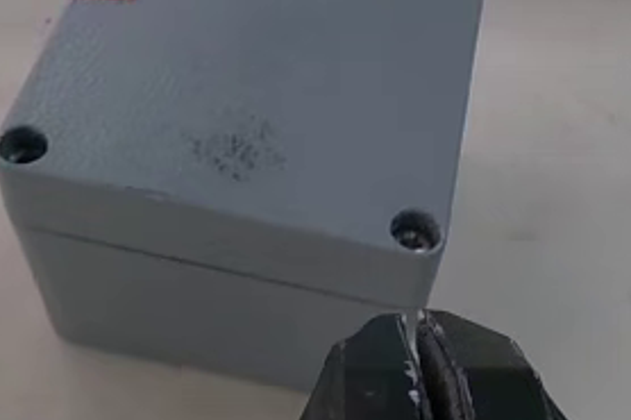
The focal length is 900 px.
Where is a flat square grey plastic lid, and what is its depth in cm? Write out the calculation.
Location: (246, 103)
Edges: (48, 41), (461, 128)
Size in the image = √((461 - 48)² + (128 - 41)²) = 422 px
True size ≈ 7.1 cm
Depth = focal length × true size / size in the image = 900 × 7.1 / 422 = 15.1 cm
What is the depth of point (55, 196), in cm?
13.8
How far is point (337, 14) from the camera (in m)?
0.161
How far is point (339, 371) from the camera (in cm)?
7.8
